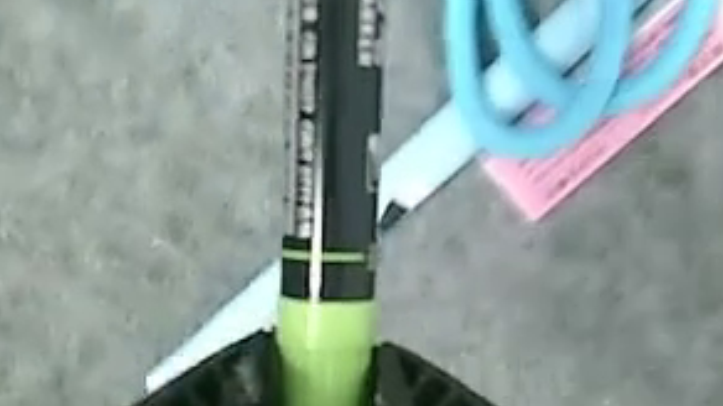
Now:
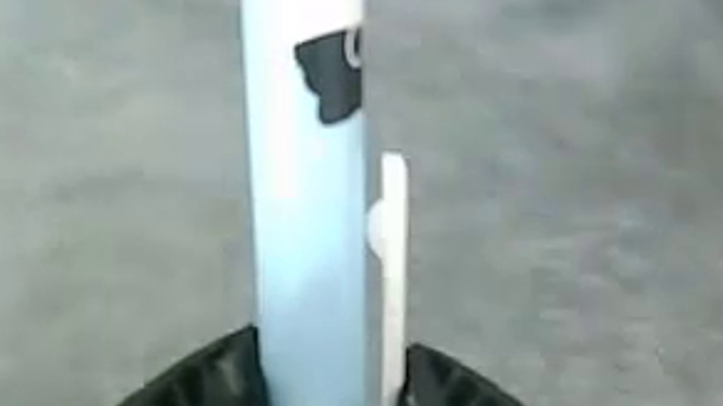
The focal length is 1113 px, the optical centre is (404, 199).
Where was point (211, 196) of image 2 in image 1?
out of view
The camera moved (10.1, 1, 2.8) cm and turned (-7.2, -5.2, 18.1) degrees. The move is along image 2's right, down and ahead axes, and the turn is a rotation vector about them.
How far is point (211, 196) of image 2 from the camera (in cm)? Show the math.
In image 1: out of view, so can't triangulate
Estimated depth ≈ 22.1 cm
